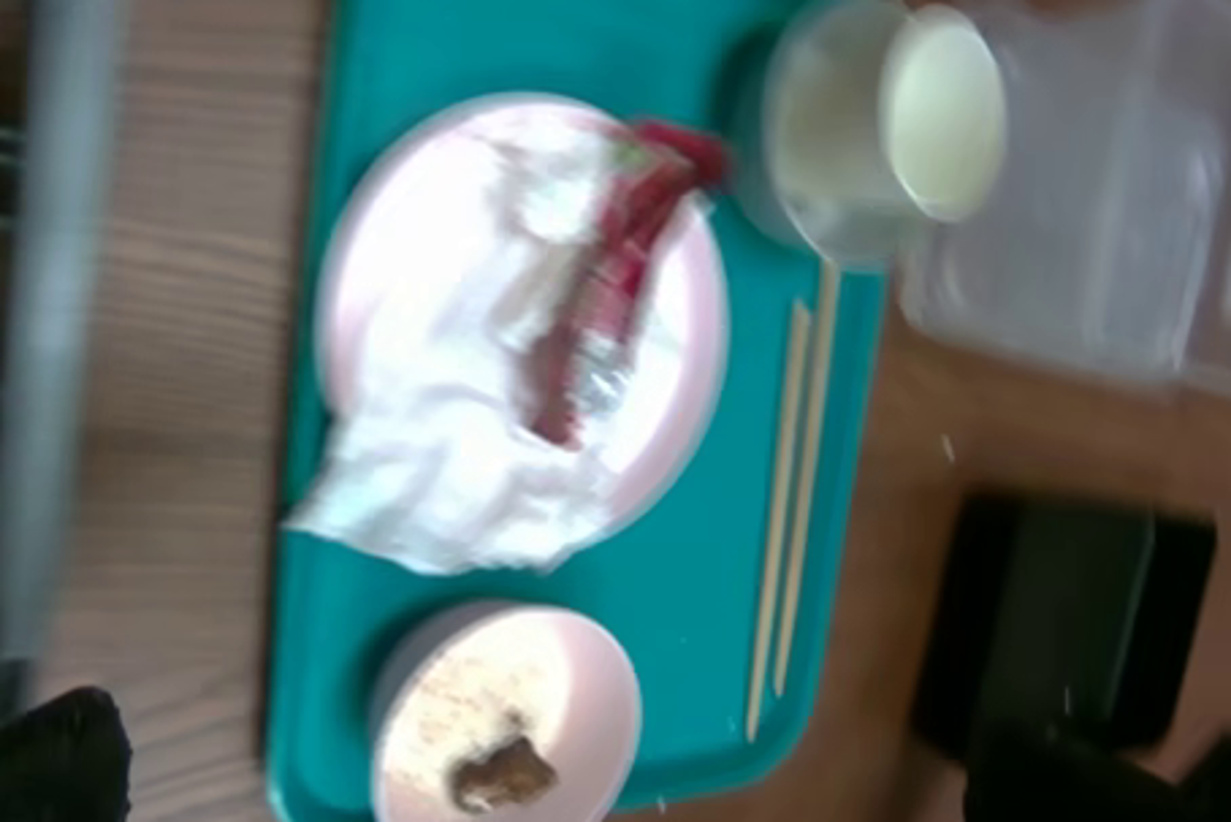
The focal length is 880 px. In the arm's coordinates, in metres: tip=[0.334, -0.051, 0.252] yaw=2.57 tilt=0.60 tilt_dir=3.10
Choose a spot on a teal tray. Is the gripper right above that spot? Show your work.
Teal tray: at (616, 20)
Spot straight below the gripper: (177, 413)
Offset right in the picture ≈ 0.182 m
Offset up in the picture ≈ 0.160 m
Picture right, in the arm's axes = (cos(yaw), sin(yaw)) = (cos(2.57), sin(2.57)) = (-0.841, 0.541)
Picture up, in the arm's axes = (-sin(yaw), cos(yaw)) = (-0.541, -0.841)
Move = offset right * picture right + offset up * picture up = 0.182 * (-0.841, 0.541) + 0.160 * (-0.541, -0.841) = (-0.240, -0.036) m
New position = tip + move = (0.334, -0.051) + (-0.240, -0.036) = (0.094, -0.087) m
Length of the move = sqrt((-0.240)^2 + (-0.036)^2) = 0.243 m
Lined up (within 0.02 m)? 0.243 >= 0.02, so no
